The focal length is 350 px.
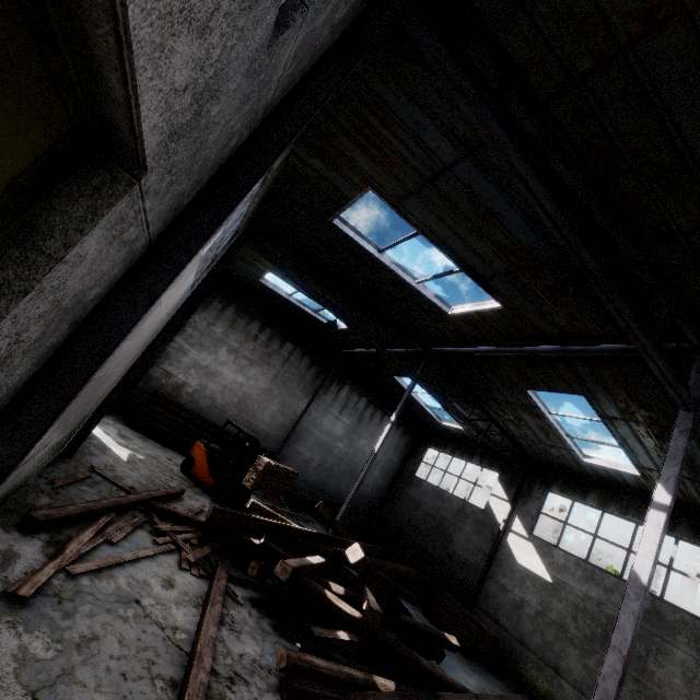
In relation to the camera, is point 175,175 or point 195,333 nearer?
point 175,175

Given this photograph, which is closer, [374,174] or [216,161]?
[216,161]

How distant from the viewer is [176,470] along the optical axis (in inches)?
489

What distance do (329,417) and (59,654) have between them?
55.8ft

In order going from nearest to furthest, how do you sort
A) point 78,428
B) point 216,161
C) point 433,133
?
point 216,161 → point 433,133 → point 78,428

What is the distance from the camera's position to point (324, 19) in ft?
7.60

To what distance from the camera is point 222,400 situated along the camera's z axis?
1795 centimetres

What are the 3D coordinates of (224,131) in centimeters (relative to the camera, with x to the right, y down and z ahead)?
(-76, -132, 212)

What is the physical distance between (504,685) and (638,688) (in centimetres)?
375

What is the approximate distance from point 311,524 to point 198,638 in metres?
12.8

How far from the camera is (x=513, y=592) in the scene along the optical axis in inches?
550

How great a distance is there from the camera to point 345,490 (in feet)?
69.3

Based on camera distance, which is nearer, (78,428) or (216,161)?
(216,161)

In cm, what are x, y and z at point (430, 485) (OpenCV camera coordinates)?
(468, 786, 2038)

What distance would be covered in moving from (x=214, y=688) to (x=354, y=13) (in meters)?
7.75

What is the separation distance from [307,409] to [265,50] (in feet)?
61.6

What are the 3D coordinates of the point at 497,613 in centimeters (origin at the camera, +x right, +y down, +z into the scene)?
(586, 1049, 1395)

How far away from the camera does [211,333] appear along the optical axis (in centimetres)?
1775

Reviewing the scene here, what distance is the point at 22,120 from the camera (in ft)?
3.57

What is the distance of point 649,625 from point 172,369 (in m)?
20.2

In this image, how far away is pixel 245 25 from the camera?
4.57 ft

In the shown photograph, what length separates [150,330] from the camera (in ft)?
22.7

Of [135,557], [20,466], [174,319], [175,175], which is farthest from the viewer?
[174,319]
